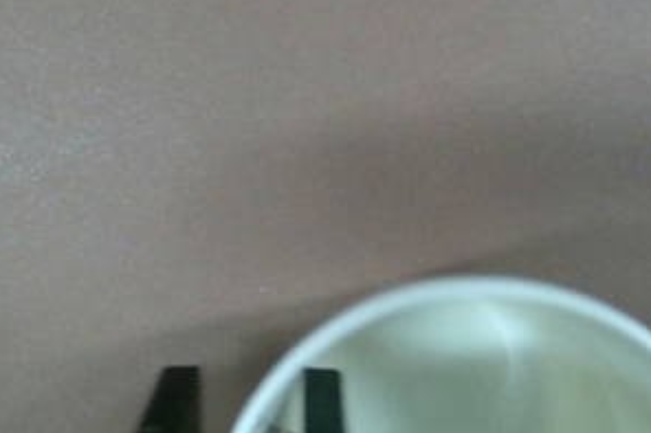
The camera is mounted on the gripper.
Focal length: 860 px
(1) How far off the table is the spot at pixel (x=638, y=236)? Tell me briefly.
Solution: It's 0 centimetres up.
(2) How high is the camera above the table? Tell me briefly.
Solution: It's 20 centimetres up.
